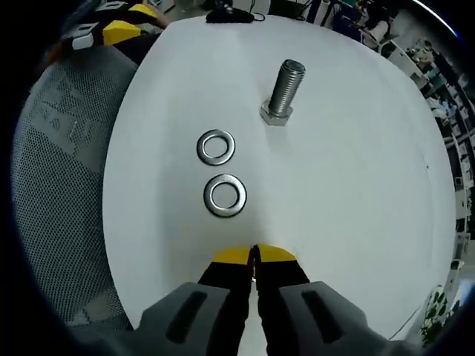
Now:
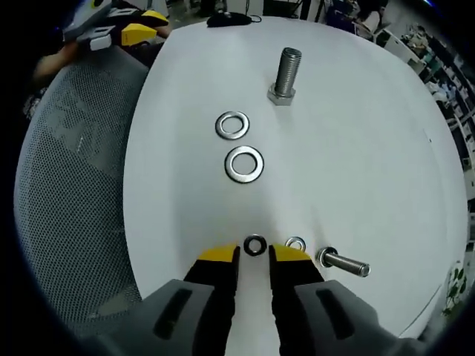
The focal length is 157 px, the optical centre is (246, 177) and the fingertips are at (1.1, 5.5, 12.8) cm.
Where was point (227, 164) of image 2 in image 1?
[206, 194]
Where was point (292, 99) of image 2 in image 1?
[287, 119]
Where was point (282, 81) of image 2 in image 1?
[278, 99]
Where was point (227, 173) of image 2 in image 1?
[206, 205]
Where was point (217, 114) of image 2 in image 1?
[201, 132]
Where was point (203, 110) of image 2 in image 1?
[189, 123]
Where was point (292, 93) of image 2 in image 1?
[288, 112]
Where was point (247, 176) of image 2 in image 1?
[227, 209]
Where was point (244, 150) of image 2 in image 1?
[226, 180]
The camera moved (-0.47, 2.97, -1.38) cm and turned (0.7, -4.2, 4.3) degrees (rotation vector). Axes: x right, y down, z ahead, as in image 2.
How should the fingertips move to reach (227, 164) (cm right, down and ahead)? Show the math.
Match in image 1: (206, 194)
Lens distortion: small
Corrected for the turn = (206, 194) rotated by (-0.7, 4.2, -4.3) degrees = (219, 198)
Parallax in y = 198 − 164 = 34 px
Pixels from centre = 198 − 177 = 21 px
Depth = (focal length × move down − pixels from centre × move ahead) ÷ parallax = (157 × 2.97 − 21 × (-1.38)) ÷ 34 = (466.29 − (-28.98)) ÷ 34 = 495.27 ÷ 34 = 14.6 cm
Right of the camera = (x − centre x) × depth ÷ focal length = (227 − 246) × 14.6 ÷ 157 = -1.8 cm
Down from the camera = (y − centre y) × depth ÷ focal length = (164 − 177) × 14.6 ÷ 157 = -1.2 cm
From the fingertips = (right, down, depth) − fingertips = (-1.8, -1.2, 14.6) − (1.1, 5.5, 12.8) = (-2.9, -6.7, 1.8) cm
Between the fingers? no
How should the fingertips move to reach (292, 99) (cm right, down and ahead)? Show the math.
Match in image 1: (287, 119)
Lens distortion: too large to triangulate
Estimated depth ≈ 15.6 cm
Right of the camera ≈ 5.1 cm
Down from the camera ≈ -8.7 cm
From the fingertips = (right, down, depth) − fingertips = (5.1, -8.7, 15.6) − (1.1, 5.5, 12.8) = (4.0, -14.2, 2.8) cm
Between the fingers? no
